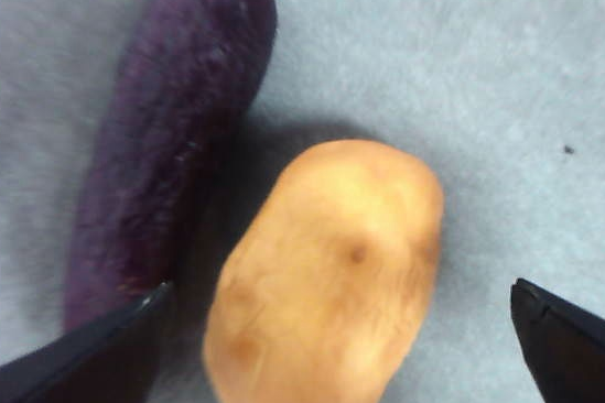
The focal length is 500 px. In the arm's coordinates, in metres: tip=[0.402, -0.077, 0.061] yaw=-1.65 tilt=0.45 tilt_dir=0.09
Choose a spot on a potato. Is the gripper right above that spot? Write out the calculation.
Potato: at (317, 314)
Spot straight below the gripper: (344, 297)
Offset right in the image ~ -0.007 m
Offset up in the image ~ -0.005 m
Image right, in the arm's axes = (cos(yaw), sin(yaw)) = (cos(-1.65), sin(-1.65)) = (-0.079, -0.997)
Image up, in the arm's axes = (-sin(yaw), cos(yaw)) = (0.997, -0.079)
Move = offset right * image right + offset up * image up = -0.007 * (-0.079, -0.997) + (-0.005) * (0.997, -0.079) = (-0.004, 0.007) m
Target = tip + move = (0.402, -0.077) + (-0.004, 0.007) = (0.398, -0.070) m
Distance to move = sqrt((-0.004)**2 + 0.007**2) = 0.008 m
Lined up (within 0.02 m)? 0.008 < 0.02, so yes
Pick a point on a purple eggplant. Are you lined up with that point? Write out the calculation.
Purple eggplant: at (197, 55)
Spot straight below the gripper: (344, 297)
Offset right in the image ~ -0.047 m
Offset up in the image ~ 0.074 m
Image right, in the arm's axes = (cos(yaw), sin(yaw)) = (cos(-1.65), sin(-1.65)) = (-0.079, -0.997)
Image up, in the arm's axes = (-sin(yaw), cos(yaw)) = (0.997, -0.079)
Move = offset right * image right + offset up * image up = -0.047 * (-0.079, -0.997) + 0.074 * (0.997, -0.079) = (0.077, 0.041) m
Target = tip + move = (0.402, -0.077) + (0.077, 0.041) = (0.479, -0.036) m
Distance to move = sqrt(0.077**2 + 0.041**2) = 0.087 m
Lined up (within 0.02 m)? 0.087 >= 0.02, so no
